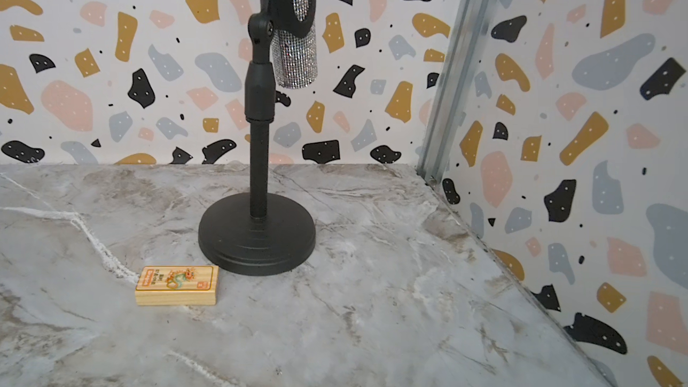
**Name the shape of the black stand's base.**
A round disc

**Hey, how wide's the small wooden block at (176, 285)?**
0.029 m

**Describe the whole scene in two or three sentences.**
A black stand with a pole and a heavy base rests on a grey marble-patterned surface, holding something with a sparkly, silvery surface near the top of the view. A small light wooden piece with a colourful printed top lies in front of it. The walls behind and to the right are white with a terrazzo-style pattern of mustard, pink, grey and black patches.

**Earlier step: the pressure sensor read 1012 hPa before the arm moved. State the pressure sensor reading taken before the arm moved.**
1012 hPa

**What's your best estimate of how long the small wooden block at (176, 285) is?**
0.059 m

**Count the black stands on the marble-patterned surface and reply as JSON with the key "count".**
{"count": 1}

